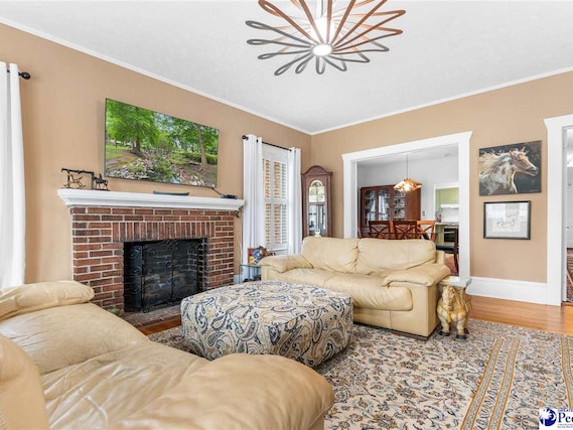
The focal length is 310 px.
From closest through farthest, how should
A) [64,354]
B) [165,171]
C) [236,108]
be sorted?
[64,354] < [165,171] < [236,108]

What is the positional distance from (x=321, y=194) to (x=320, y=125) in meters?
1.23

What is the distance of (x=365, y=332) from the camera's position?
2.76 m

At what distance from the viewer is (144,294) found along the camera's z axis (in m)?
3.37

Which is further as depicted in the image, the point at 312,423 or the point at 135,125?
the point at 135,125

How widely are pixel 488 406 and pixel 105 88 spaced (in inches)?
160

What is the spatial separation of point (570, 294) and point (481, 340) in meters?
2.50

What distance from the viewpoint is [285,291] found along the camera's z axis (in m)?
2.55

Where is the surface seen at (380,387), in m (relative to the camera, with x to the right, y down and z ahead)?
(0.57, 1.05, 1.89)

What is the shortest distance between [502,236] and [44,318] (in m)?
4.66

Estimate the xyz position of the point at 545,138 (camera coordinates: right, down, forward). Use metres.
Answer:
(3.04, -0.90, 3.68)

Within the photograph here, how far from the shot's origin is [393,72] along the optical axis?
3.50 m

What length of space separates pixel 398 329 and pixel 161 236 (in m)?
2.60

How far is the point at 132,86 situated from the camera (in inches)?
132

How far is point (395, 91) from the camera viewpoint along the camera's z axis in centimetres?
403

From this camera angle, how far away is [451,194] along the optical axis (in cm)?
801

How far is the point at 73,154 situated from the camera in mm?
2902

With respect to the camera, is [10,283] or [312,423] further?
[10,283]

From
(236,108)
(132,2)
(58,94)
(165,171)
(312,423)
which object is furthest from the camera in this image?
(236,108)

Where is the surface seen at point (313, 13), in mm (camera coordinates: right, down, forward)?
(219, -1641, 2508)

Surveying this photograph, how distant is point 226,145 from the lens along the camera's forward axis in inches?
171

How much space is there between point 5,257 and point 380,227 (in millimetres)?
4545

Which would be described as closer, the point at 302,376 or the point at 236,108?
the point at 302,376
